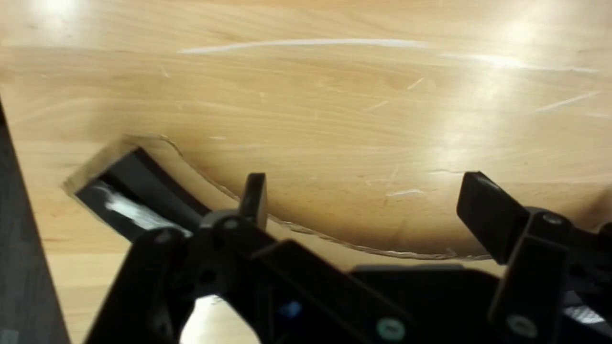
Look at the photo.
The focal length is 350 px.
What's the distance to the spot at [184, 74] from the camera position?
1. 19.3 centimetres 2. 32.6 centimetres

2

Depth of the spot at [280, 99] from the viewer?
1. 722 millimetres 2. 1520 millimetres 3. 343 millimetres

3

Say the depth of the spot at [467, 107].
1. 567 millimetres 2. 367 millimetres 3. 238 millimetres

2

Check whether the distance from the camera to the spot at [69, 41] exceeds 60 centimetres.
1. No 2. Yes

1

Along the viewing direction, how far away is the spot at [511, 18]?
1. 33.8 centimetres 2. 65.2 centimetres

1

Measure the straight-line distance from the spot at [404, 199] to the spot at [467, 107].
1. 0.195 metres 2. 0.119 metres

2

